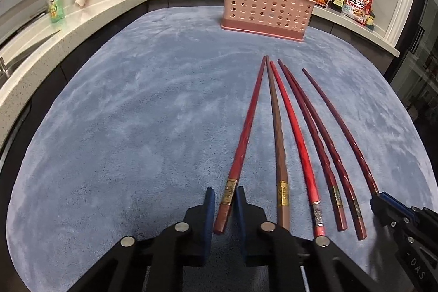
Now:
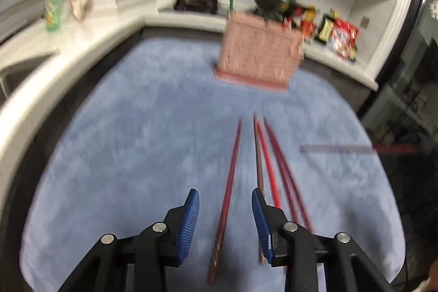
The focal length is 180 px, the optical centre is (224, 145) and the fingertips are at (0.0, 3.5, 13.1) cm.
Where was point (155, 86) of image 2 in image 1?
[153, 38]
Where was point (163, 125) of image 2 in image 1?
[158, 68]
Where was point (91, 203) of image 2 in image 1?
[66, 152]
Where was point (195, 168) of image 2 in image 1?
[190, 104]
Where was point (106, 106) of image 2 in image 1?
[100, 62]
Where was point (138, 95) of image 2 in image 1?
[135, 48]
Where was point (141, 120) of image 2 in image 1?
[135, 66]
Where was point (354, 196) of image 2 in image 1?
[393, 150]
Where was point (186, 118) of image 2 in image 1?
[185, 60]
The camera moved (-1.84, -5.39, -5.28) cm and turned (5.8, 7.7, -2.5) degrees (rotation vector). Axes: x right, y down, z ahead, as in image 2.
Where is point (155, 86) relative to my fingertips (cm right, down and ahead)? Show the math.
Same point in image 1: (153, 38)
Lens distortion: too large to triangulate
Estimated depth ≈ 30.8 cm
Right of the camera ≈ -13.2 cm
Down from the camera ≈ -11.3 cm
Offset = (right, down, depth) - fingertips = (-13.2, -11.3, 30.8) - (0.0, 3.5, 13.1) = (-13.2, -14.8, 17.7) cm
Between the fingers? no
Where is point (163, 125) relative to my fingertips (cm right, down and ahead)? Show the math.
Same point in image 1: (158, 68)
Lens distortion: too large to triangulate
Estimated depth ≈ 25.2 cm
Right of the camera ≈ -9.0 cm
Down from the camera ≈ -3.0 cm
Offset = (right, down, depth) - fingertips = (-9.0, -3.0, 25.2) - (0.0, 3.5, 13.1) = (-9.0, -6.5, 12.1) cm
Between the fingers? no
